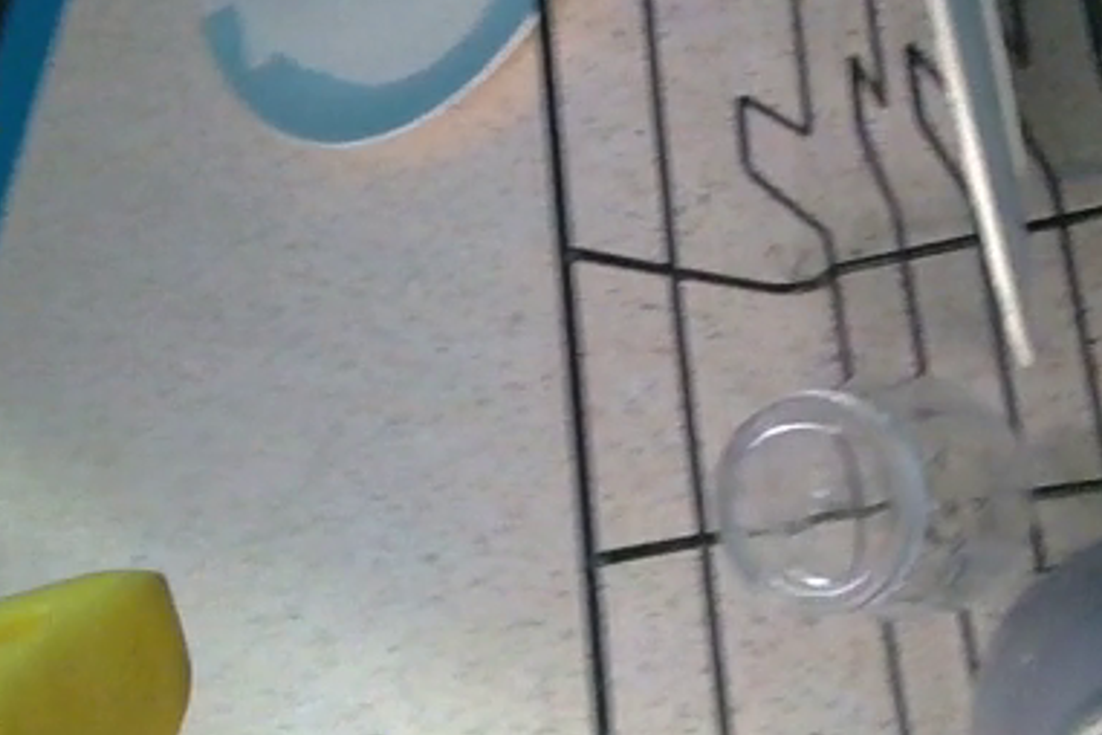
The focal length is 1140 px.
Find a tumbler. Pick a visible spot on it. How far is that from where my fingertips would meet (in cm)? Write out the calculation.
Where the fingertips would meet: at (712, 629), depth ≈ 9.3 cm
Tumbler: at (866, 502), depth ≈ 28.0 cm
Forward = object depth − fingertip depth = 28.0 − 9.3 = 18.7 cm
Right of the fingertips ≈ 4.1 cm
Down from the fingertips ≈ 3.8 cm
Total distance = √(forward² + right² + down²) = √(18.7² + 4.1² + 3.8²) = 19.5 cm
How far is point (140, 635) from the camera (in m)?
0.088
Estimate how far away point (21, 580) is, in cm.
59.0
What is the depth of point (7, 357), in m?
0.636
